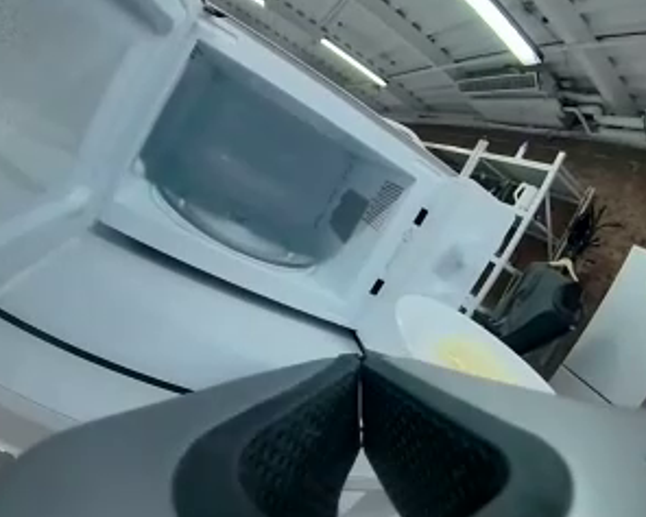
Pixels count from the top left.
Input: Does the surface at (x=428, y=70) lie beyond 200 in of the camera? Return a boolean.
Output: false
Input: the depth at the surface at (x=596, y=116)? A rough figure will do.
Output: roughly 211 cm
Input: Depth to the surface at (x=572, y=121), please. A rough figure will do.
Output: roughly 243 cm
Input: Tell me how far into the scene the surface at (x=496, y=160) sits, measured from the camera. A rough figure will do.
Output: roughly 257 cm
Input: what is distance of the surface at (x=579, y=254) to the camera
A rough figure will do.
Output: roughly 205 cm
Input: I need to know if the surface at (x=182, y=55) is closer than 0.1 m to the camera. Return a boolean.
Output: false
